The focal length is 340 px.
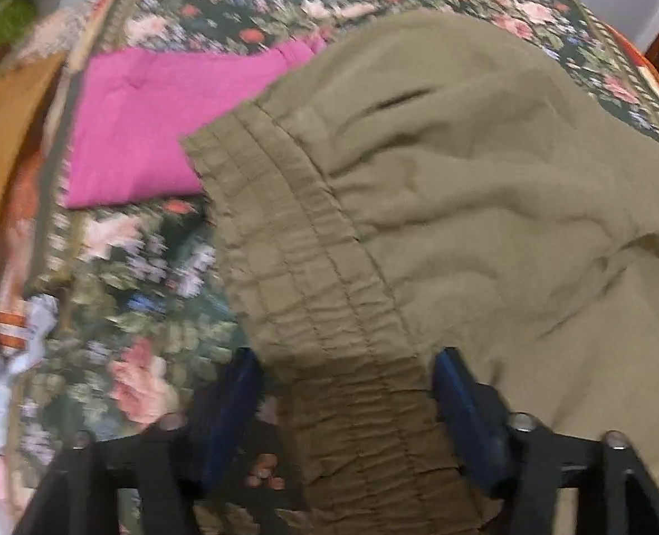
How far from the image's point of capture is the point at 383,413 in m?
0.105

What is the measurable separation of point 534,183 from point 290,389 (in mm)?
136

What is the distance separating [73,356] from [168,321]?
10.4cm

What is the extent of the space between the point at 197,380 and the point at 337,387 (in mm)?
59

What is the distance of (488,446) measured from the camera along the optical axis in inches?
2.56

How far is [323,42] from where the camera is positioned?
11.53 inches

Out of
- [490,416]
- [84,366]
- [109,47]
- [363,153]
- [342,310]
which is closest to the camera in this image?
[490,416]

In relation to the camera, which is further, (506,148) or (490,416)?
(506,148)

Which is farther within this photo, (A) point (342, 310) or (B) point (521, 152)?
(B) point (521, 152)

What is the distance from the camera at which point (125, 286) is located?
0.209m

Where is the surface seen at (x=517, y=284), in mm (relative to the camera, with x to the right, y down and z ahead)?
(75, 7, 124)

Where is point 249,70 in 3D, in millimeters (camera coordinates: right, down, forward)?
(-80, -194, 292)

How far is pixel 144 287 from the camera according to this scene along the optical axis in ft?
0.724

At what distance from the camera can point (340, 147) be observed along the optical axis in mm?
149

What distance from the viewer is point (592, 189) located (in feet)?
0.441

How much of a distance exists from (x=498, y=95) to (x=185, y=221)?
0.742 ft

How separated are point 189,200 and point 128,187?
52 millimetres

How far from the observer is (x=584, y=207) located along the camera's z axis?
0.132m

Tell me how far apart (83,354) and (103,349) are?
1.5cm

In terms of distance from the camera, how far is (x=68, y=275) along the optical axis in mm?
186

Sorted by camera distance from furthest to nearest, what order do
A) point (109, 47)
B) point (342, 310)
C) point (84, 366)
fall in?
point (109, 47) → point (84, 366) → point (342, 310)

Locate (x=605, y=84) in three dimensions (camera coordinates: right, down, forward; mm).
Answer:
(332, -226, 272)

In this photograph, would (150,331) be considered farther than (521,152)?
Yes
